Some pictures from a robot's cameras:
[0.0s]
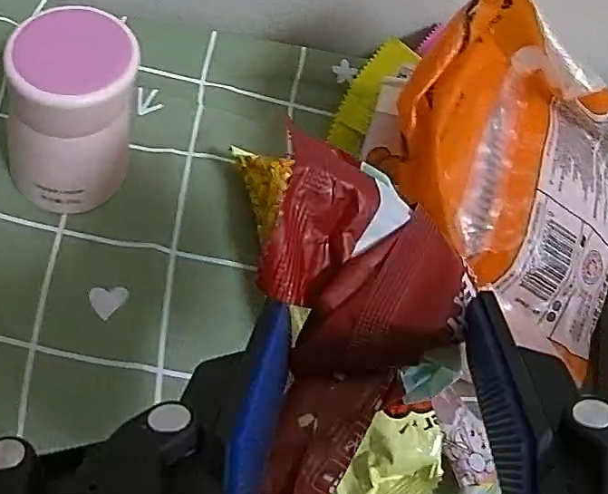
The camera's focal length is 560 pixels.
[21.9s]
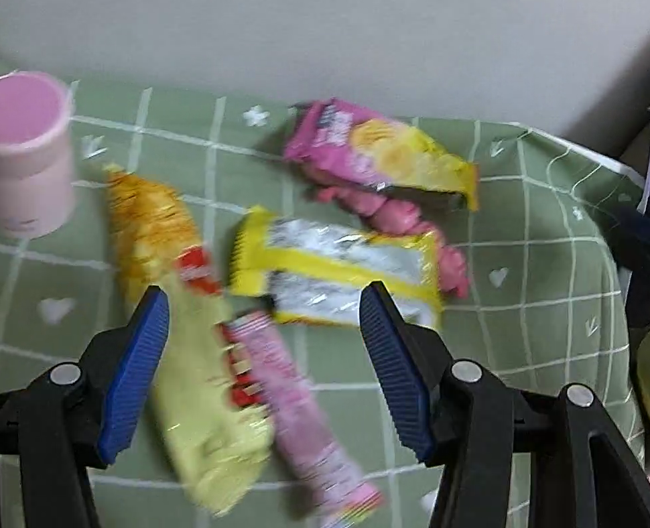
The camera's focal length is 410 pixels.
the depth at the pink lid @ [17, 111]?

0.123 meters

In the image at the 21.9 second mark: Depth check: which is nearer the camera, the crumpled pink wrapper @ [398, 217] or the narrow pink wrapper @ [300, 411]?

the narrow pink wrapper

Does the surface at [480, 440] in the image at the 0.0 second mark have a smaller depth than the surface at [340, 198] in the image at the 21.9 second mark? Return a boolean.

true

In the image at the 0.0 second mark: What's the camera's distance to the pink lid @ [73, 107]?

0.167 meters

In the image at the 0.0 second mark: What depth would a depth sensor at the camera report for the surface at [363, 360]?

0.116 meters

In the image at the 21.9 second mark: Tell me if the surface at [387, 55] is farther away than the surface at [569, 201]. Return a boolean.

false

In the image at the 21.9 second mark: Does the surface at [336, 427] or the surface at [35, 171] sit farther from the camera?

the surface at [336, 427]

